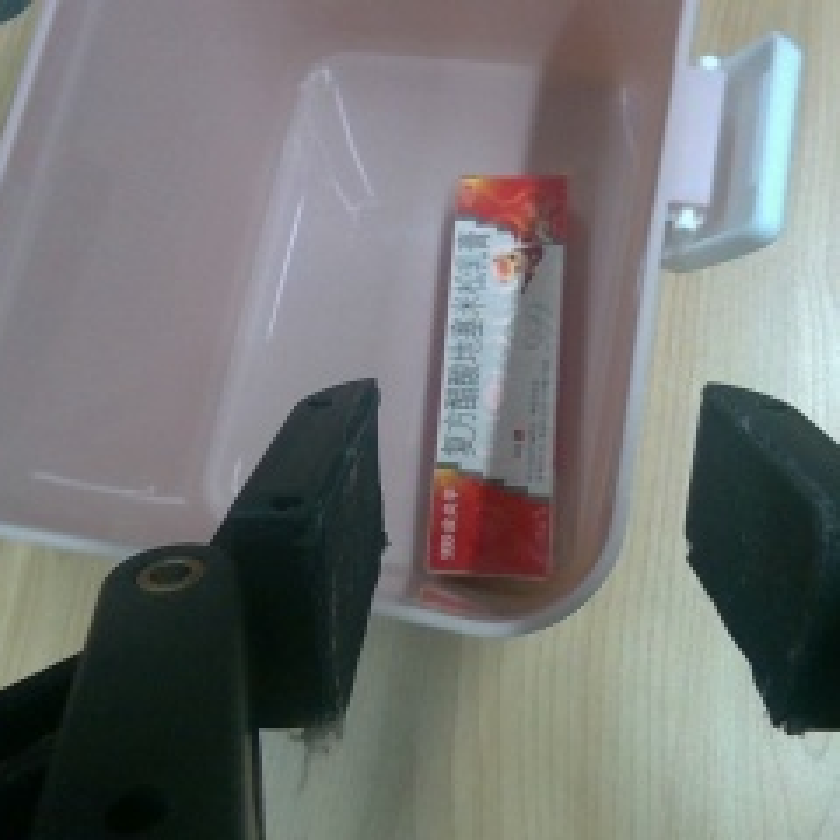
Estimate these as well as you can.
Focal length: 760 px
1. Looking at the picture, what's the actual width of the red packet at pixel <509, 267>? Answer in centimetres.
About 3.8 centimetres.
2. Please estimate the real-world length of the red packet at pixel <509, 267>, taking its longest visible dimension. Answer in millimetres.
About 141 millimetres.
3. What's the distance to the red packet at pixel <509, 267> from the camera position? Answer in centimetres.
About 26.7 centimetres.
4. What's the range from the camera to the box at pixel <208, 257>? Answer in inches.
About 10.7 inches.
